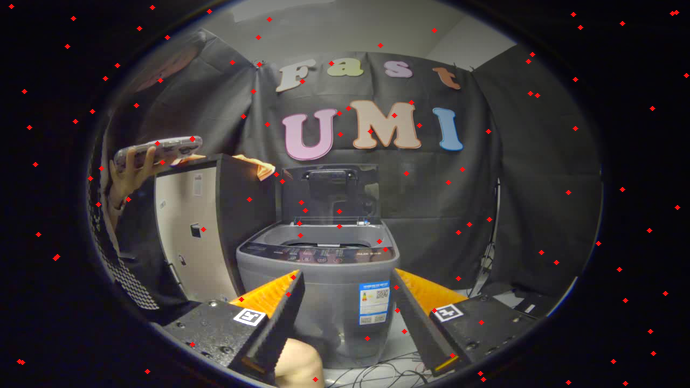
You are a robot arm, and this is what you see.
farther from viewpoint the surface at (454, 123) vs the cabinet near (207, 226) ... The surface at (454, 123)
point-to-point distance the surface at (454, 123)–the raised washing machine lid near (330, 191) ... 77 cm
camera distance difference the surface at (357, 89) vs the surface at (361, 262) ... 43 cm
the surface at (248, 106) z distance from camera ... 75 cm
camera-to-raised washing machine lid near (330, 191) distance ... 67 cm
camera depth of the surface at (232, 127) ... 70 cm
